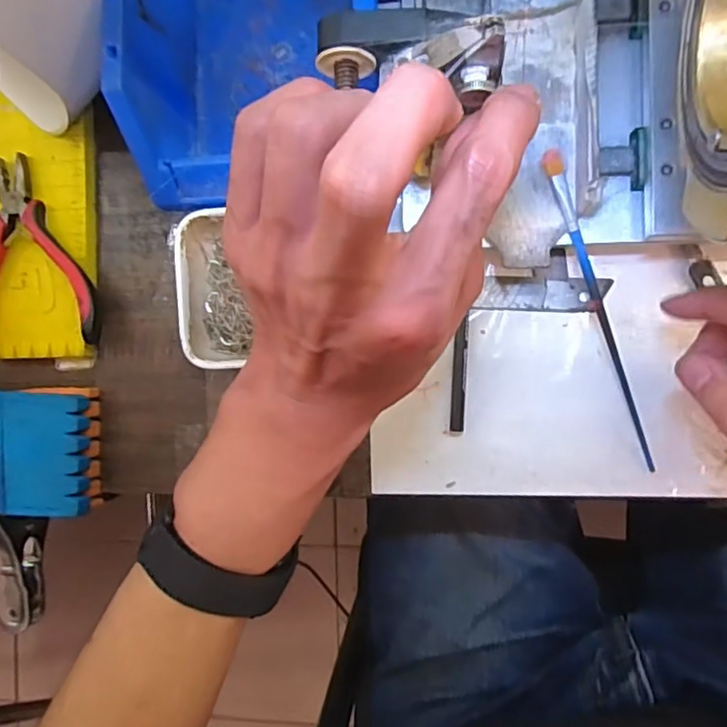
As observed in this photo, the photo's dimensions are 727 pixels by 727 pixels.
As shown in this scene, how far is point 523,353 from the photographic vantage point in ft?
1.035

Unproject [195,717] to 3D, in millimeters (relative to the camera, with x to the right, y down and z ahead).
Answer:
(-74, 156, 264)

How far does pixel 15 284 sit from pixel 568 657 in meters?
0.429

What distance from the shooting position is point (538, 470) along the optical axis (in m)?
0.316

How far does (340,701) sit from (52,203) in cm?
42.5

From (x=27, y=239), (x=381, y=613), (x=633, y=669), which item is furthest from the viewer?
(x=381, y=613)

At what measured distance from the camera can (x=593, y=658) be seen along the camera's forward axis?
0.411 metres

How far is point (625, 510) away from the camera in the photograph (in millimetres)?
501

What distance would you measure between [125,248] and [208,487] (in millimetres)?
177

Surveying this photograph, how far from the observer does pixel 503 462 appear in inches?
12.52

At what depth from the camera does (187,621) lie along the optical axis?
0.787 ft

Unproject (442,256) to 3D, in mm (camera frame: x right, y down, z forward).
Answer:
(21, -29, 160)

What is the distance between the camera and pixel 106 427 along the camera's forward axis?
351 mm

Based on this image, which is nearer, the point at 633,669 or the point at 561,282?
the point at 561,282

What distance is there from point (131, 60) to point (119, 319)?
0.461ft

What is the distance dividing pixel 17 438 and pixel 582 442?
312 millimetres

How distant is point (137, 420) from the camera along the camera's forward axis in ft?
1.151

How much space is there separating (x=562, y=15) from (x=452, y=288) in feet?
0.662

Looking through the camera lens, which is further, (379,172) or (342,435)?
(342,435)

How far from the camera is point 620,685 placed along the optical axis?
0.396 meters

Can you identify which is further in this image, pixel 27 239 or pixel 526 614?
pixel 526 614

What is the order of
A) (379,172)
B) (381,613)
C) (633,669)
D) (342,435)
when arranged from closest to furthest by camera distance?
(379,172) → (342,435) → (633,669) → (381,613)

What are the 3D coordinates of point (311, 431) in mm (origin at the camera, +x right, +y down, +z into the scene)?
(-19, 25, 221)
